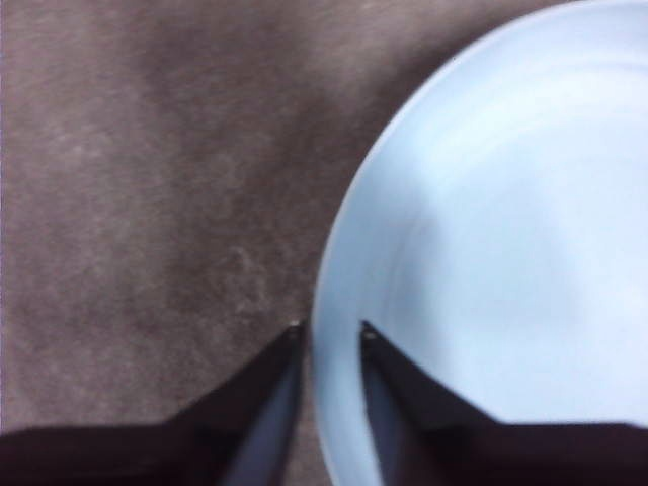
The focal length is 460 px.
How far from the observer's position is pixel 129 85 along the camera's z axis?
0.553 ft

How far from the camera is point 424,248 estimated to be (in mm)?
160

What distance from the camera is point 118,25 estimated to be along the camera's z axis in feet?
0.558

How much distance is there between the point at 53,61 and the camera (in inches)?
6.64

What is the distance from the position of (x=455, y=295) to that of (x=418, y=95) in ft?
0.223

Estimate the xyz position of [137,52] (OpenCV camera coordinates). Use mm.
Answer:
(-71, -70, 170)

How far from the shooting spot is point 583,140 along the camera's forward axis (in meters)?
0.163

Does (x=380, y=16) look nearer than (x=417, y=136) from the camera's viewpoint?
No

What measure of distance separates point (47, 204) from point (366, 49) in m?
0.128

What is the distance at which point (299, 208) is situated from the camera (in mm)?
166

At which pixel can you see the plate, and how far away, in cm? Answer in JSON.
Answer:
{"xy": [487, 252], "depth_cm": 16.1}

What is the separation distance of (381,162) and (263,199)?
0.151 feet

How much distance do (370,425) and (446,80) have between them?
10.5cm

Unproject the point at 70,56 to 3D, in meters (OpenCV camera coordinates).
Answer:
(-0.096, -0.069, 0.169)

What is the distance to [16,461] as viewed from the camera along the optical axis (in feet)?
0.173

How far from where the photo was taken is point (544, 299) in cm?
16.0

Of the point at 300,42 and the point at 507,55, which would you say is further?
the point at 300,42
